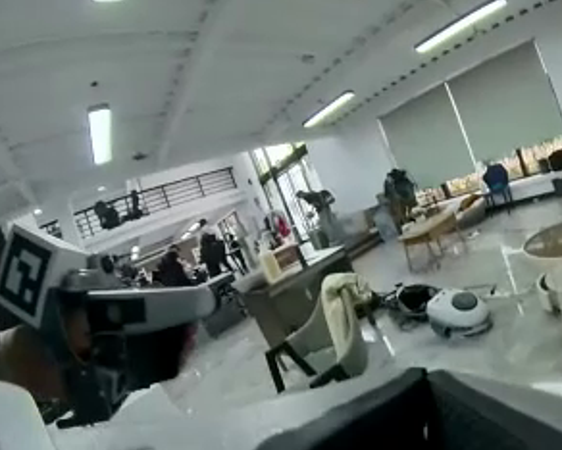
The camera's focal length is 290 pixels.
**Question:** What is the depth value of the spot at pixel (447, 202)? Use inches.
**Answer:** 196.5 in.

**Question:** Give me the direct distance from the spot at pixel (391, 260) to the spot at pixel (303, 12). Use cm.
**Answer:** 362.8 cm.

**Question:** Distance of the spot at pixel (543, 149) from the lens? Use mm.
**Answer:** 3247 mm.

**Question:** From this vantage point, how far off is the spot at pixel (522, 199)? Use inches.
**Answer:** 149.6 in.

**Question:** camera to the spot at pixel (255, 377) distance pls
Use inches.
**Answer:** 106.0 in.

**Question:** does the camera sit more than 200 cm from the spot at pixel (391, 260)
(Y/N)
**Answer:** Y.

